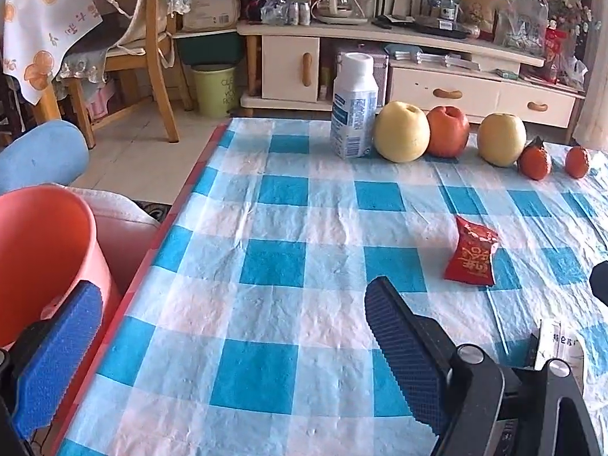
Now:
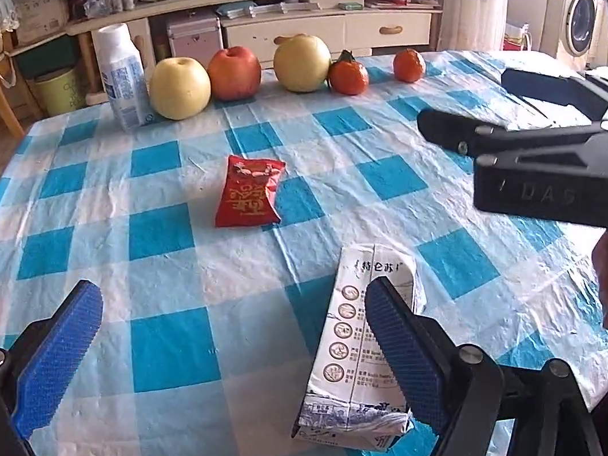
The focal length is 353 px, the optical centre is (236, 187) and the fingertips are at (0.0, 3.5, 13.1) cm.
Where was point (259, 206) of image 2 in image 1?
[483, 269]
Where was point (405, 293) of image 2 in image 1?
[577, 365]
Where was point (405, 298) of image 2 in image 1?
[578, 369]
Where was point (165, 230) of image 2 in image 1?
[400, 270]
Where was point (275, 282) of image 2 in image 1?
[488, 337]
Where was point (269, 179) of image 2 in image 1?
[491, 247]
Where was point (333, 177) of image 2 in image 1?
[526, 255]
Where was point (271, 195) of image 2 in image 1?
[491, 261]
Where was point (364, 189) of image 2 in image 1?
[547, 272]
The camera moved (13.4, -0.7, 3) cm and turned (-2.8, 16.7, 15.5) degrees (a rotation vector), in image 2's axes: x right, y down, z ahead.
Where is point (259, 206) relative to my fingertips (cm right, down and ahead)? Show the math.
Same point in image 1: (483, 269)
Lens distortion: too large to triangulate
Estimated depth ≈ 28.5 cm
Right of the camera = (x - centre x) * depth / focal length = (259 - 236) * 28.5 / 353 = 1.9 cm
Down from the camera = (y - centre y) * depth / focal length = (206 - 187) * 28.5 / 353 = 1.5 cm
From the fingertips = (right, down, depth) - fingertips = (1.9, 1.5, 28.5) - (0.0, 3.5, 13.1) = (1.9, -2.0, 15.4) cm
Between the fingers? no
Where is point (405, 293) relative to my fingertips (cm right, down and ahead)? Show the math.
Same point in image 1: (577, 365)
Lens distortion: too large to triangulate
Estimated depth ≈ 19.4 cm
Right of the camera ≈ 10.5 cm
Down from the camera ≈ 6.6 cm
From the fingertips = (right, down, depth) - fingertips = (10.5, 6.6, 19.4) - (0.0, 3.5, 13.1) = (10.5, 3.1, 6.3) cm
Between the fingers? no
